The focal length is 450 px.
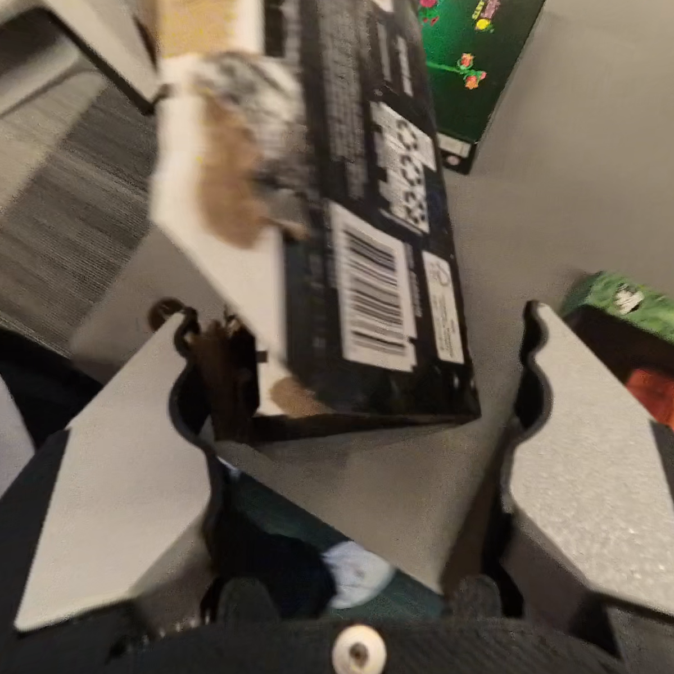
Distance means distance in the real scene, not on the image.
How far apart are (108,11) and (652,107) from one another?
484 mm

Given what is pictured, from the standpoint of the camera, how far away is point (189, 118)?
7.1cm

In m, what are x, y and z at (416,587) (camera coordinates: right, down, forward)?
(0.178, 0.546, 0.968)

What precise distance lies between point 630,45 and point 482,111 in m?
0.206

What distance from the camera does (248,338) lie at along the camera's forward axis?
0.357 feet

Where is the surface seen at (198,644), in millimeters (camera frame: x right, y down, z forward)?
(-15, 35, 52)

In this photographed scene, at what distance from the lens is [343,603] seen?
35.31 inches

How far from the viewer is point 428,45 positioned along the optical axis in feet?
1.317

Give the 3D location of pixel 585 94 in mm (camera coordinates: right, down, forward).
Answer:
(244, -235, 427)

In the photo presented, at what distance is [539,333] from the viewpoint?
0.376ft

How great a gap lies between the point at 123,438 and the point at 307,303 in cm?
4.4

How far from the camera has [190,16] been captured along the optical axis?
3.24 inches

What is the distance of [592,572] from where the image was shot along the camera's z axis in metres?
0.059

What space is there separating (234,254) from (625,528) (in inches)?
2.80

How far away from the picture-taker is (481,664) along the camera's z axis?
0.157 feet

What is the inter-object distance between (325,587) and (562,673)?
0.685 m

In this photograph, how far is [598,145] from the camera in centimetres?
41.2
